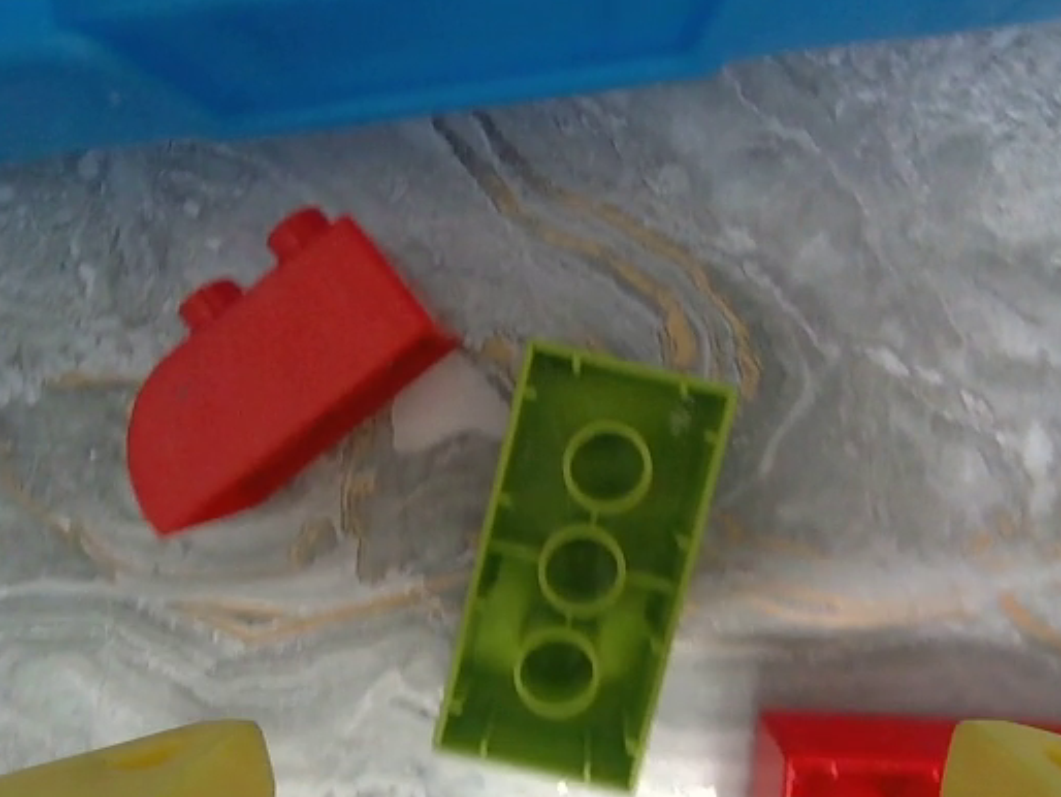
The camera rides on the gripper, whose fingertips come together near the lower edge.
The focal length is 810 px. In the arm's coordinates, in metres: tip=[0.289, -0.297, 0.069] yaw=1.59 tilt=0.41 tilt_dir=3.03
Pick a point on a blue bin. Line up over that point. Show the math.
Blue bin: at (50, 58)
Where the gripper would land: (594, 684)
Offset right in the picture ≈ -0.059 m
Offset up in the picture ≈ 0.079 m
Picture right, in the arm's axes = (cos(yaw), sin(yaw)) = (cos(1.59), sin(1.59)) = (-0.019, 1.000)
Picture up, in the arm's axes = (-sin(yaw), cos(yaw)) = (-1.000, -0.019)
Move = offset right · picture right + offset up · picture up = -0.059 · (-0.019, 1.000) + 0.079 · (-1.000, -0.019) = (-0.078, -0.061) m
Target = tip + move = (0.289, -0.297) + (-0.078, -0.061) = (0.211, -0.358) m
Distance to move = √((-0.078)² + (-0.061)²) = 0.099 m
Lined up before the move (within 0.02 m)? 0.099 ≥ 0.02, so no
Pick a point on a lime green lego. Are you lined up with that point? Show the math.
Lime green lego: at (614, 449)
Where the gripper would land: (594, 684)
Offset right in the picture ≈ 0.003 m
Offset up in the picture ≈ 0.035 m
Picture right, in the arm's axes = (cos(yaw), sin(yaw)) = (cos(1.59), sin(1.59)) = (-0.019, 1.000)
Picture up, in the arm's axes = (-sin(yaw), cos(yaw)) = (-1.000, -0.019)
Move = offset right · picture right + offset up · picture up = 0.003 · (-0.019, 1.000) + 0.035 · (-1.000, -0.019) = (-0.035, 0.002) m
Target = tip + move = (0.289, -0.297) + (-0.035, 0.002) = (0.254, -0.295) m
Distance to move = √((-0.035)² + 0.002²) = 0.035 m
Lined up (within 0.02 m)? 0.035 ≥ 0.02, so no
